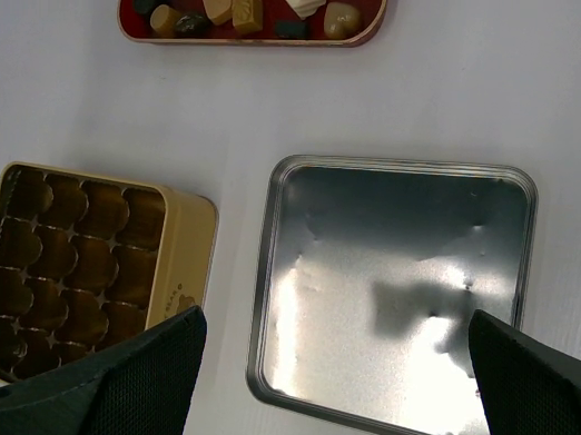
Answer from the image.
> Should the operator aim the camera further right or left to push the gold box at pixel (85, 267) out of the frame sooner?
A: left B: right
B
> If you swept your gaze across the photo from one side edge to the other, which edge, left or right, should you start from to reach the silver lid at pixel (397, 288) as early as possible?
A: left B: right
B
> Which border of the frame, right or left, lies furthest from the gold box at pixel (85, 267)?
A: left B: right
B
> To slide the silver lid at pixel (397, 288) away from the centre of the photo, which side of it should you push on, right or left?
A: right B: left
B
